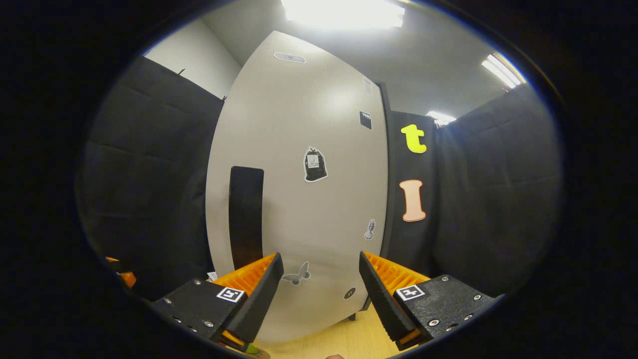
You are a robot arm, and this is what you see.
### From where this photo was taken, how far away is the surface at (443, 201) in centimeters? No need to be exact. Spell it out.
eighty-one centimetres

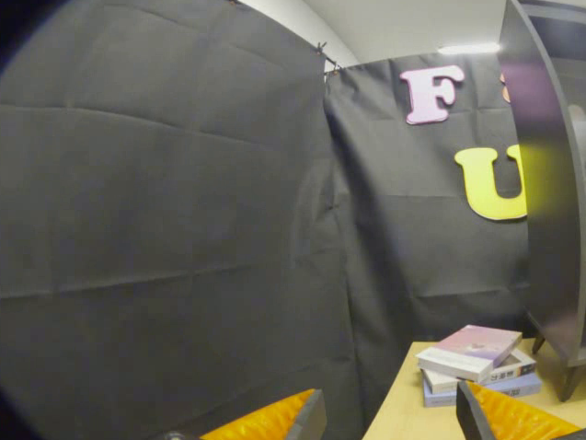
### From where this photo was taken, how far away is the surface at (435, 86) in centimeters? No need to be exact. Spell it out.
one hundred eleven centimetres

